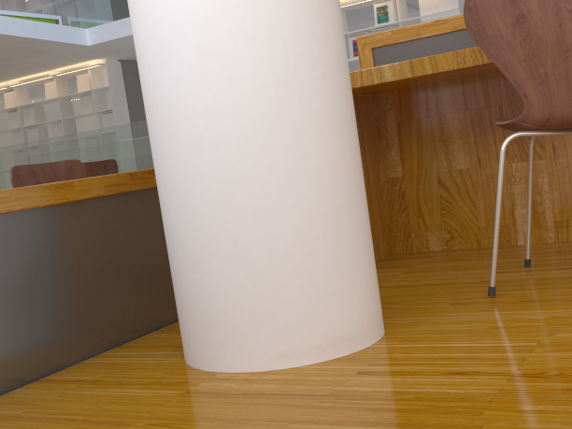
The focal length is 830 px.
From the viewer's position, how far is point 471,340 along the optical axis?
1568 mm

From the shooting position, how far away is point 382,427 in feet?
3.81

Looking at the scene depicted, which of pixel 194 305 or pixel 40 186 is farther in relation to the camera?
pixel 40 186

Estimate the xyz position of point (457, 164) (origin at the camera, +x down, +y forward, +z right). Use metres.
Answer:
(-0.16, 2.73, 0.56)

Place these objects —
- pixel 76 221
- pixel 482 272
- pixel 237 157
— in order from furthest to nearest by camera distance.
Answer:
pixel 482 272 → pixel 76 221 → pixel 237 157

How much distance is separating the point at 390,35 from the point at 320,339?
1.54m

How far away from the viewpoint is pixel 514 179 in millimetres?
2653

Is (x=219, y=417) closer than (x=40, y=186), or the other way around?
(x=219, y=417)

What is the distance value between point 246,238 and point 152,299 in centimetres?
66

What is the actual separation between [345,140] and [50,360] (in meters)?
0.80

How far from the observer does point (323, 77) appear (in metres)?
1.58

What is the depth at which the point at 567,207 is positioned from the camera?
8.49ft

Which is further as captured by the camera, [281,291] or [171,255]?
[171,255]

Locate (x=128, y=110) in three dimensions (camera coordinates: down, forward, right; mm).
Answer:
(-1576, 12600, -2397)

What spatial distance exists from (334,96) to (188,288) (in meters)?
0.47

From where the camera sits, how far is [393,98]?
2.81 m

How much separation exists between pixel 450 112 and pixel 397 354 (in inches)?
53.5

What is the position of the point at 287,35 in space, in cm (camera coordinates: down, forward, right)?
(-33, 153, 0)

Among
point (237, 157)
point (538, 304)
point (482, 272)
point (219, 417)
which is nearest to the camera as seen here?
point (219, 417)

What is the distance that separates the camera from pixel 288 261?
1.54 metres

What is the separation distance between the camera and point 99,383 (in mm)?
1640

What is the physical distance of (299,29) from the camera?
60.7 inches

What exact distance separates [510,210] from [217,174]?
1.42m
